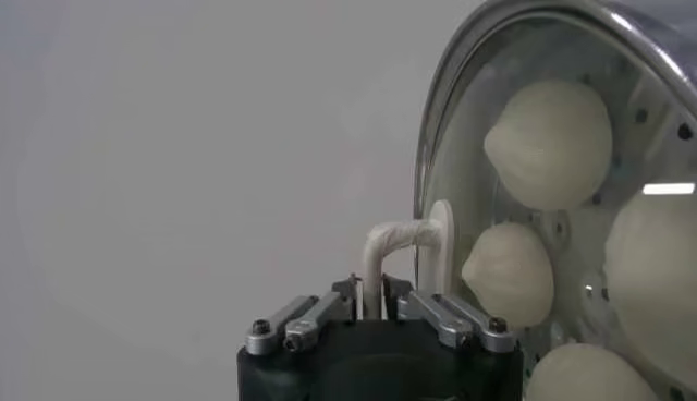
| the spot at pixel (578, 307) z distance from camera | 0.220 meters |
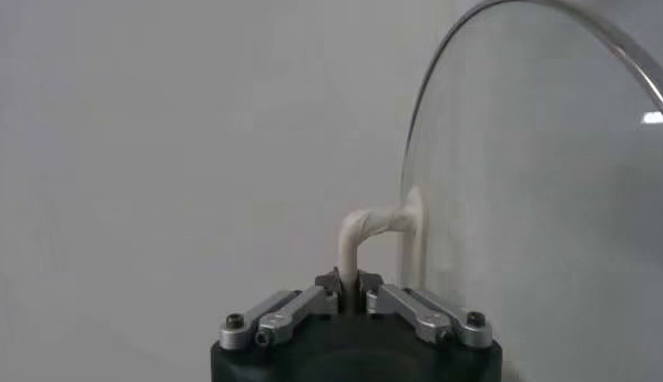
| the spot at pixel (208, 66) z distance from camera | 0.516 meters |
